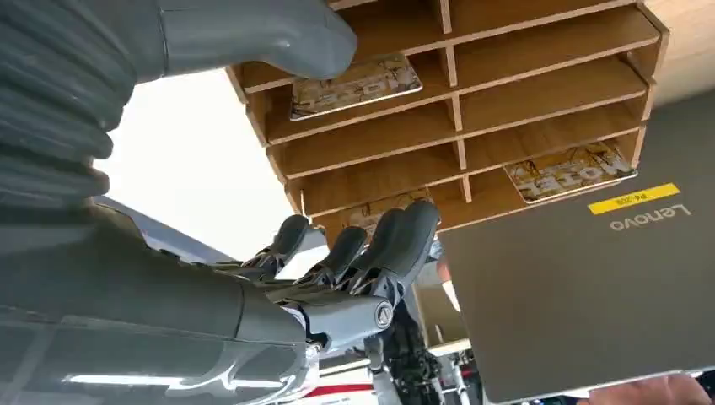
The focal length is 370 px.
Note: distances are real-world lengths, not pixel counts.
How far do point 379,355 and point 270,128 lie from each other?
185.0 cm

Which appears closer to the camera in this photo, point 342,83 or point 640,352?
point 342,83

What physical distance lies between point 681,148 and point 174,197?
1.666 feet

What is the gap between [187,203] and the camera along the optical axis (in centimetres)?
39.4

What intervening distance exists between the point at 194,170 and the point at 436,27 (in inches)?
10.72

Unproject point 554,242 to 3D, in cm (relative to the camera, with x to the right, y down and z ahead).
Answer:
(17.9, 3.4, 33.0)

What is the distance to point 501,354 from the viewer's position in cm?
28.6

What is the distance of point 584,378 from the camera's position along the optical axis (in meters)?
0.26

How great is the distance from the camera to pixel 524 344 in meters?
0.28

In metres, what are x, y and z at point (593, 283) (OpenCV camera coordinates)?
(0.194, 0.065, 0.298)

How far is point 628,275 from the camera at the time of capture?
0.29 meters

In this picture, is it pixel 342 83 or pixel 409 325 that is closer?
pixel 342 83

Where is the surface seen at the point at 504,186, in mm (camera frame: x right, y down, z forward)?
(93, -12, 231)

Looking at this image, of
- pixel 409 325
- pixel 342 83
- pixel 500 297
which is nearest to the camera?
pixel 342 83

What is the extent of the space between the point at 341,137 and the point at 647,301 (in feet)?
0.88

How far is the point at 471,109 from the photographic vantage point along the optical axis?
201mm

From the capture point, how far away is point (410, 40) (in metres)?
0.17

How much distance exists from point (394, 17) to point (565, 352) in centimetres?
26.4

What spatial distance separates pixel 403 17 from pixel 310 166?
0.09 metres

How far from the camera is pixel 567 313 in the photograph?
290 mm

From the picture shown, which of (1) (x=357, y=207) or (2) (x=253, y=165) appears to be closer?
(1) (x=357, y=207)

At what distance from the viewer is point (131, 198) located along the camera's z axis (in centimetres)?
36.5

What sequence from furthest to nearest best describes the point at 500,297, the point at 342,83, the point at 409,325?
1. the point at 409,325
2. the point at 500,297
3. the point at 342,83
